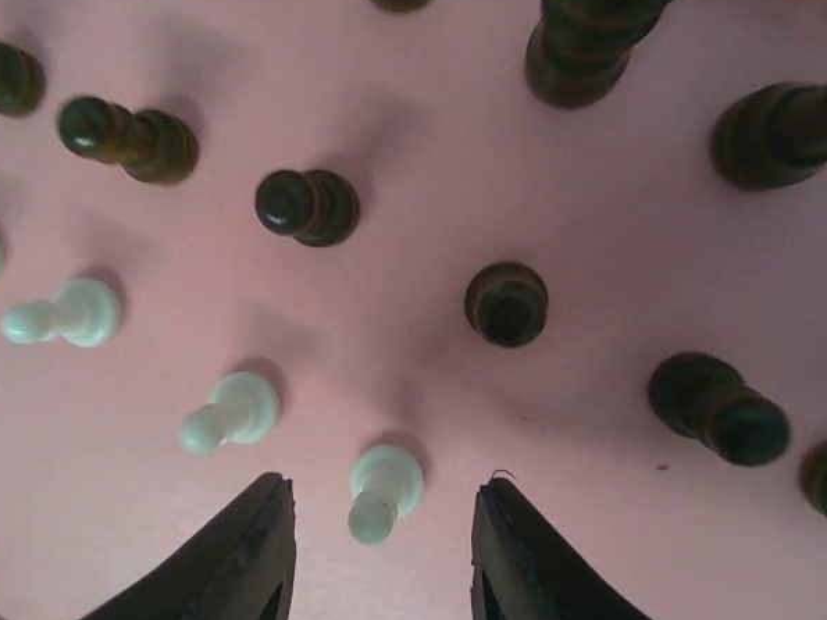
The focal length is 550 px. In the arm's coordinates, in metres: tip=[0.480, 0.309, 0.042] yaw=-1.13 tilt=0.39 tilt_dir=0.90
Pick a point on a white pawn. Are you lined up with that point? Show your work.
White pawn: pixel (387, 474)
Going straight down, the gripper lands at: (400, 480)
Error right in the picture ≈ -0.004 m
Error up in the picture ≈ -0.001 m
Picture right, in the arm's axes = (cos(yaw), sin(yaw)) = (cos(-1.13), sin(-1.13)) = (0.427, -0.904)
Picture up, in the arm's axes = (-sin(yaw), cos(yaw)) = (0.904, 0.427)
Move = error right × picture right + error up × picture up = -0.004 × (0.427, -0.904) + (-0.001) × (0.904, 0.427) = (-0.003, 0.003) m
New position = tip + move = (0.480, 0.309) + (-0.003, 0.003) = (0.477, 0.312) m
Length of the move = √((-0.003)² + 0.003²) = 0.004 m
Lined up (within 0.02 m)? 0.004 < 0.02, so yes
